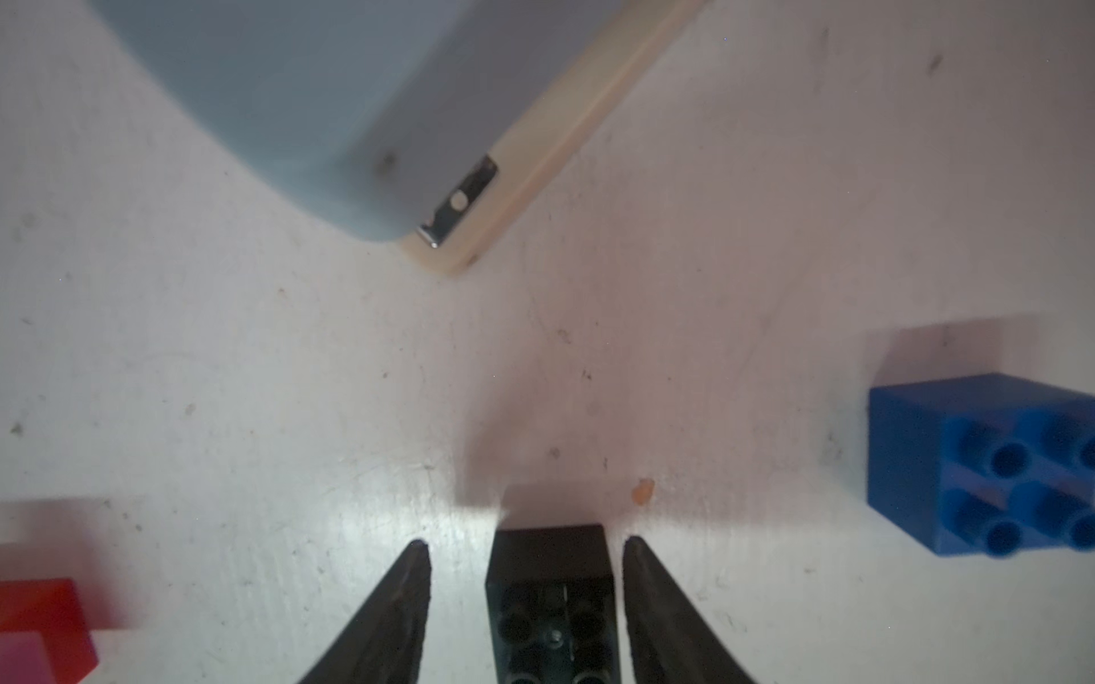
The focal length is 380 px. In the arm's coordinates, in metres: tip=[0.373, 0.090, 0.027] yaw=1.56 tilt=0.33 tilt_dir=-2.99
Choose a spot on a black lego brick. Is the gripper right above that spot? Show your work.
Black lego brick: pixel (551, 586)
Going straight down, the gripper lands at: (534, 534)
Error right in the image: about 0.005 m
Error up in the image: about -0.007 m
Image right, in the arm's axes = (cos(yaw), sin(yaw)) = (cos(1.56), sin(1.56)) = (0.011, 1.000)
Image up, in the arm's axes = (-sin(yaw), cos(yaw)) = (-1.000, 0.011)
Move = error right * image right + error up * image up = 0.005 * (0.011, 1.000) + (-0.007) * (-1.000, 0.011) = (0.007, 0.005) m
Target = tip + move = (0.373, 0.090) + (0.007, 0.005) = (0.380, 0.095) m
Length of the move = sqrt(0.007^2 + 0.005^2) = 0.009 m
Lined up (within 0.02 m)? 0.009 < 0.02, so yes
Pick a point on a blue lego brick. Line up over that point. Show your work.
Blue lego brick: pixel (977, 468)
Going straight down, the gripper lands at: (534, 534)
Error right in the image: about 0.099 m
Error up in the image: about 0.026 m
Image right, in the arm's axes = (cos(yaw), sin(yaw)) = (cos(1.56), sin(1.56)) = (0.011, 1.000)
Image up, in the arm's axes = (-sin(yaw), cos(yaw)) = (-1.000, 0.011)
Move = error right * image right + error up * image up = 0.099 * (0.011, 1.000) + 0.026 * (-1.000, 0.011) = (-0.025, 0.099) m
Target = tip + move = (0.373, 0.090) + (-0.025, 0.099) = (0.348, 0.189) m
Length of the move = sqrt((-0.025)^2 + 0.099^2) = 0.102 m
Already lined up (within 0.02 m)? 0.102 >= 0.02, so no
